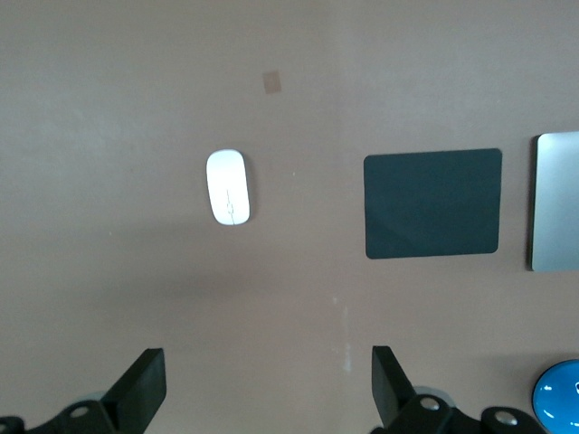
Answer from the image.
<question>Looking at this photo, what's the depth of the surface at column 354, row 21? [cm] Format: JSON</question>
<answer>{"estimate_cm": 48.5}</answer>
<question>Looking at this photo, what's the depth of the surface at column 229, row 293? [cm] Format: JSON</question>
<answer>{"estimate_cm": 57.4}</answer>
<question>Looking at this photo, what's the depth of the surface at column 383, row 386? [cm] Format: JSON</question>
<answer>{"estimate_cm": 13.0}</answer>
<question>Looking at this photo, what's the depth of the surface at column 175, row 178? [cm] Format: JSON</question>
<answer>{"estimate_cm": 53.8}</answer>
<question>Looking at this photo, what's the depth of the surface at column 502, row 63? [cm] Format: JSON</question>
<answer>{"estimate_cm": 49.1}</answer>
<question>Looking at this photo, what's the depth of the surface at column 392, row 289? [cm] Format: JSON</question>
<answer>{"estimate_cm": 56.6}</answer>
